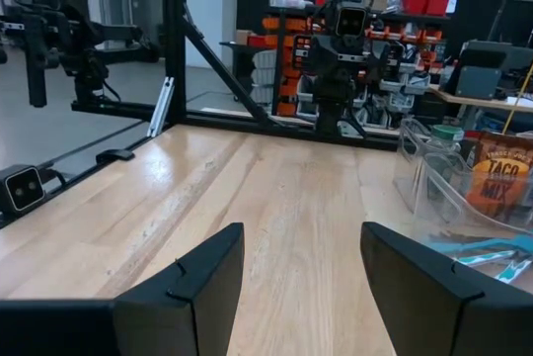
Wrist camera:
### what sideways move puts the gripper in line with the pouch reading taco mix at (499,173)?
right by 0.296 m

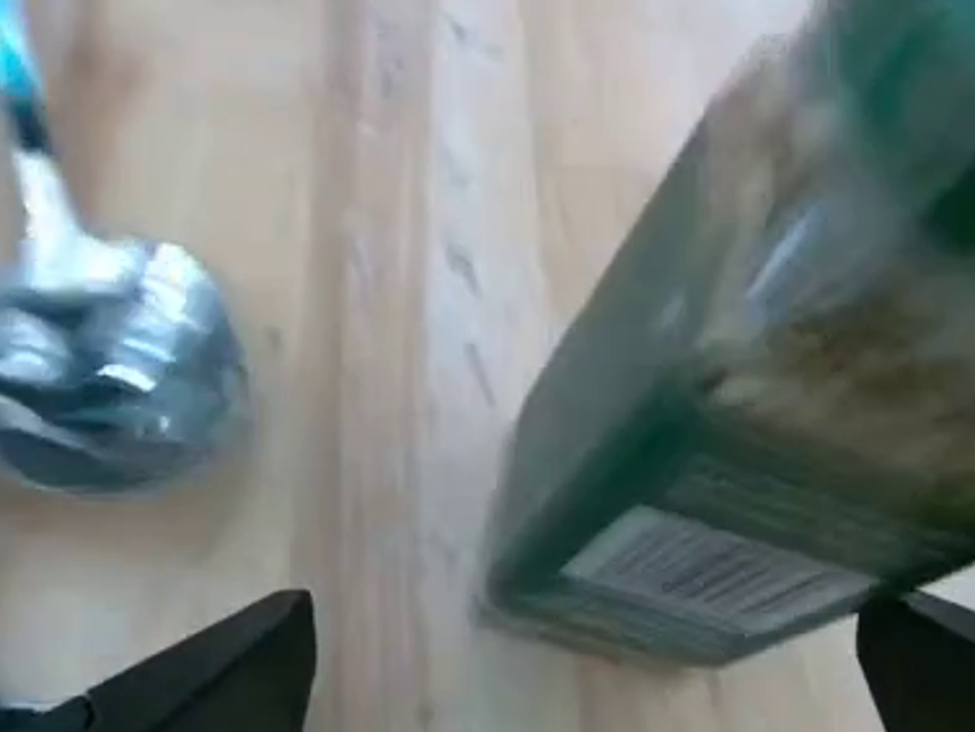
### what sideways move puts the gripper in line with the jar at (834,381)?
right by 0.017 m

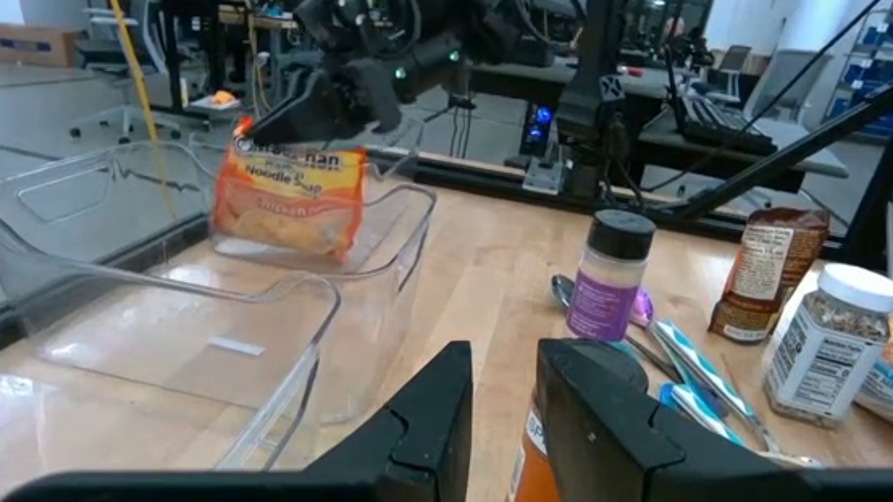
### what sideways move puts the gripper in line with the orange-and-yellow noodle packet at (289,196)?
left by 0.144 m

